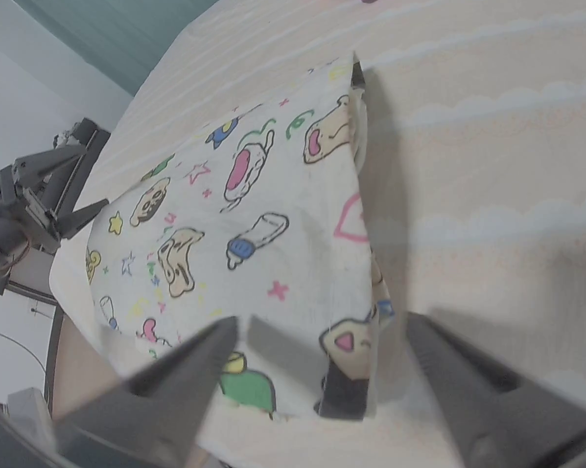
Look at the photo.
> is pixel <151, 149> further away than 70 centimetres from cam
No.
